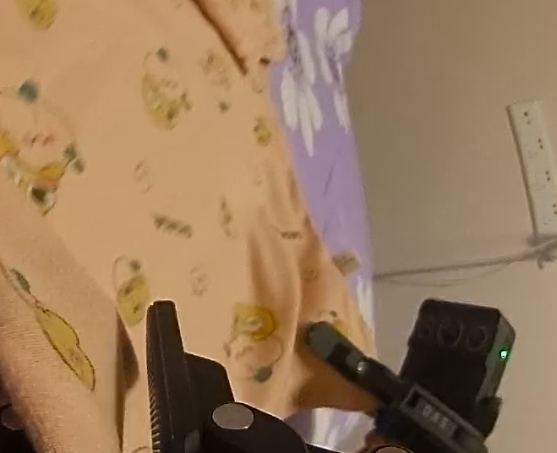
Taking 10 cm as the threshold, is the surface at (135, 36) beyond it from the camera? Yes
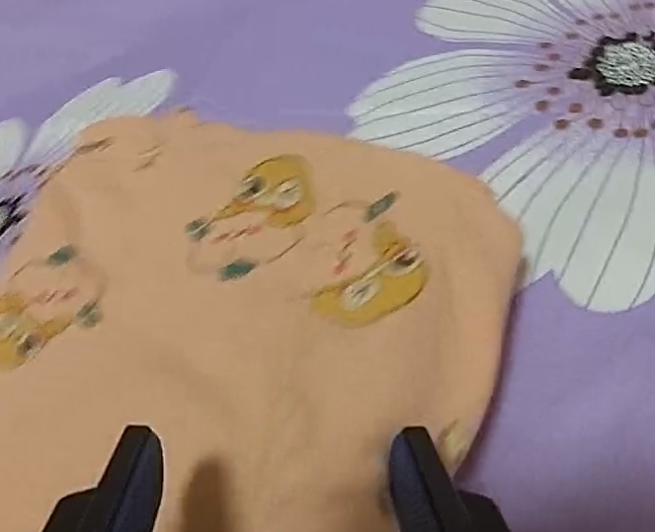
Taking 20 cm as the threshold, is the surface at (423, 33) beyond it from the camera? Yes
